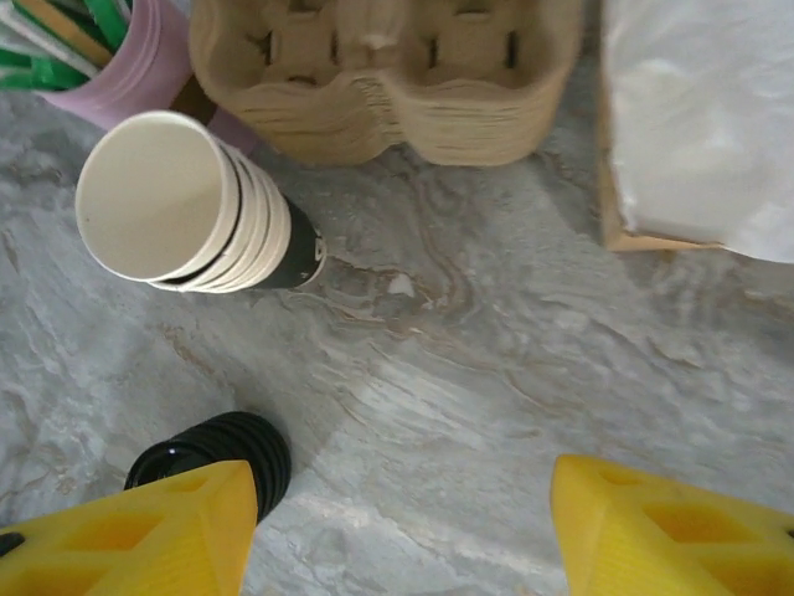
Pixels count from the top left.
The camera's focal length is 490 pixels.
In the image, to move the top cup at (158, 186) to the brown pulp cup carrier, is the direction down or up?
=> up
In the photo, is the brown pulp cup carrier further right or further left than the top cup?
=> right
